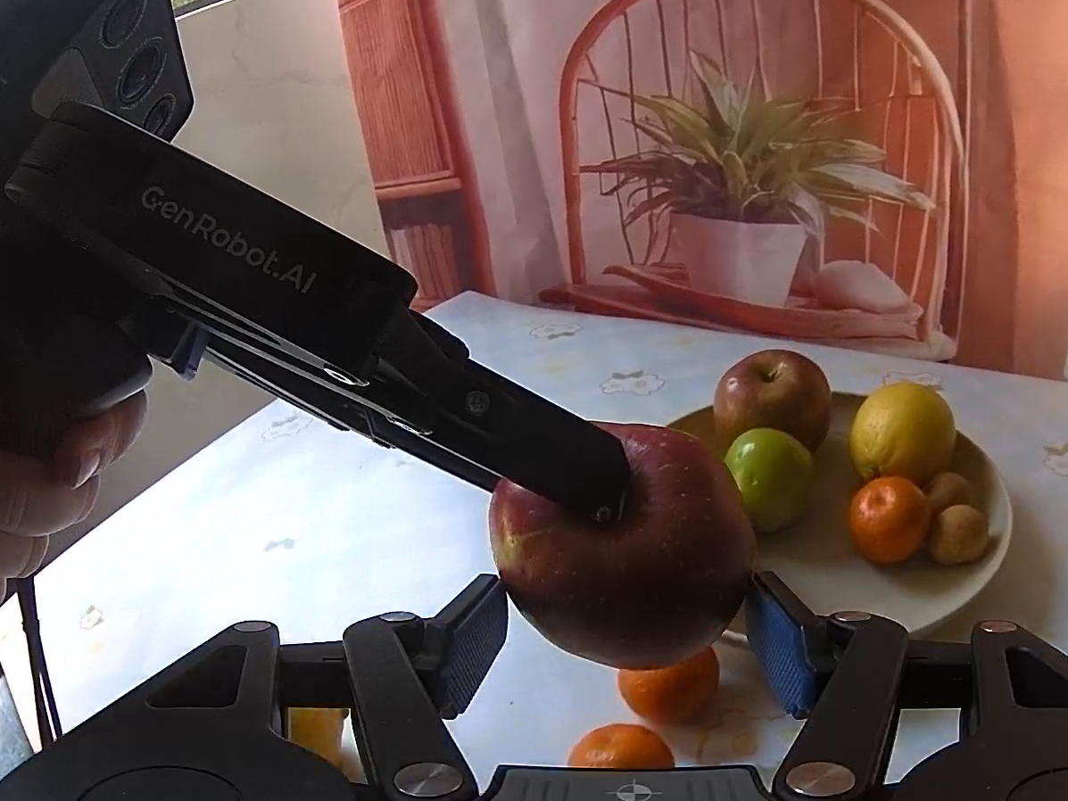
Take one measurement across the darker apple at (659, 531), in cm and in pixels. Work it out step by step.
Real size: about 5.1 cm
Opposite edges: (520, 611), (736, 488)
Apparent size = sqrt((736 - 520)^2 + (611 - 488)^2) = 249 px
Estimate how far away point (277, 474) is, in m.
0.430
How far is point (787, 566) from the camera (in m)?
0.294
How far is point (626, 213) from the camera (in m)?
0.666
